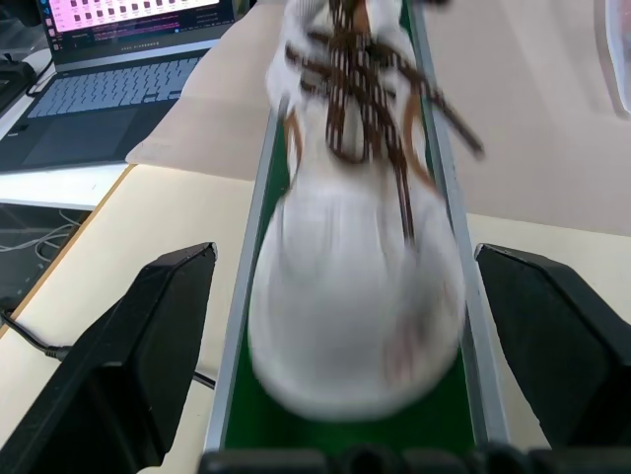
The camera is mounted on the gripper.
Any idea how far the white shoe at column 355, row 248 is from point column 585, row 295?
About 5.5 centimetres.
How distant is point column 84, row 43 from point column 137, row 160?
Roughly 38.4 centimetres in a straight line.
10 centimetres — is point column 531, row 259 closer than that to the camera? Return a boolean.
true
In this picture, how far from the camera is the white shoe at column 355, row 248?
11.0 centimetres, roughly.
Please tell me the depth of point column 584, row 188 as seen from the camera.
Looks like 23.6 centimetres.
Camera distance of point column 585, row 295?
I'd say 7.1 centimetres.
